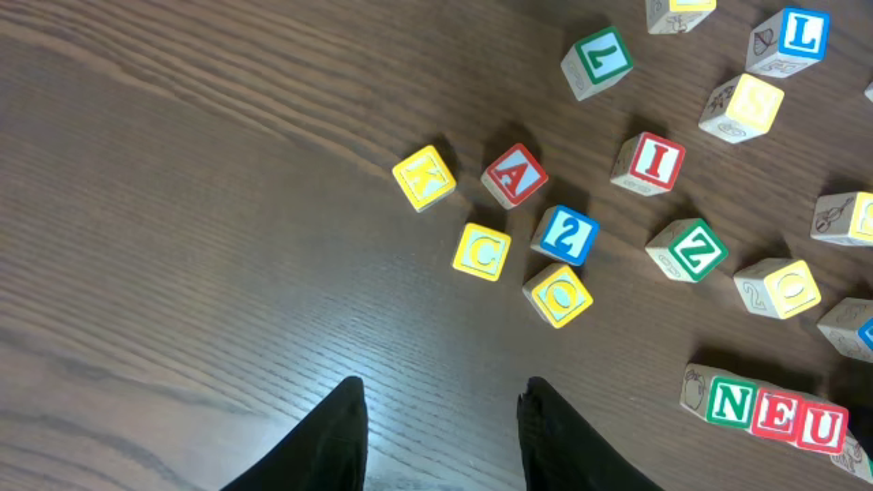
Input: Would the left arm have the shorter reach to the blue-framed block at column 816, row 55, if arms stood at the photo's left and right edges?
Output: No.
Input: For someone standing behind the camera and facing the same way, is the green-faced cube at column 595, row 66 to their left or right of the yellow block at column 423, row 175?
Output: Right.
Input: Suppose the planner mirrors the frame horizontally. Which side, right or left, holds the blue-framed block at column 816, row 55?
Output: Left.
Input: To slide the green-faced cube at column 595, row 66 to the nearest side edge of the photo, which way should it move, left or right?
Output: Right.
